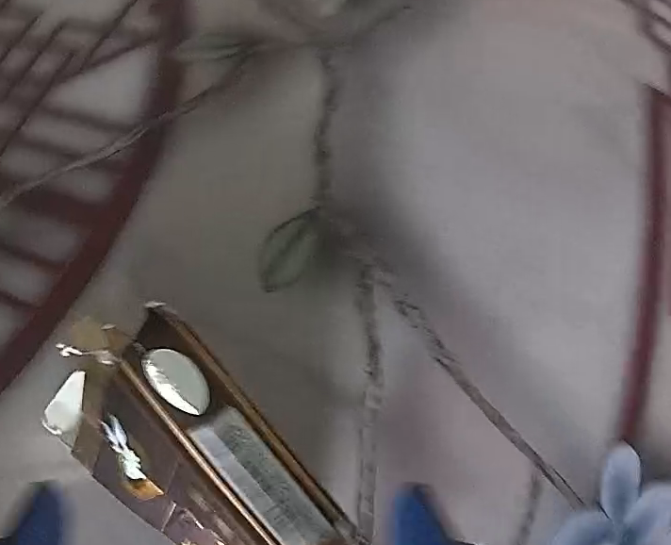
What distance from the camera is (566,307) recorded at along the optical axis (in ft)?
0.63

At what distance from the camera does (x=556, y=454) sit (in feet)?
0.55

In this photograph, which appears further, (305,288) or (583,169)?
(583,169)

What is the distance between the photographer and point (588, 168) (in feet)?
0.72

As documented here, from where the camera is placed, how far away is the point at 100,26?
22.2 centimetres

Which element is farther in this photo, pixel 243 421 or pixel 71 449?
pixel 71 449

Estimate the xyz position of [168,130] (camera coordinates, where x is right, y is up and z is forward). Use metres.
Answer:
(-0.059, 0.053, 0.200)

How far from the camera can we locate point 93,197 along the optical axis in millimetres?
186

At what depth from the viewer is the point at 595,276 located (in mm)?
198

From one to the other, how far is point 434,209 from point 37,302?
136mm

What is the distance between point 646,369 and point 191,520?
0.528 feet

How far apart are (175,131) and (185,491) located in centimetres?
13.3

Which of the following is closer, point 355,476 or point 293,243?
point 355,476

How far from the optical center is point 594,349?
0.19m

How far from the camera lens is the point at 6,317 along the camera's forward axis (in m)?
0.16

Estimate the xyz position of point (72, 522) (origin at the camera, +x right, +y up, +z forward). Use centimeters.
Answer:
(-7.3, -7.1, 14.1)

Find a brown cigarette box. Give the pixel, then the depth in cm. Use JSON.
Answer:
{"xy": [220, 467], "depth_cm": 11.1}

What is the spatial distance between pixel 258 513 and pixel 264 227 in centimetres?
10.2
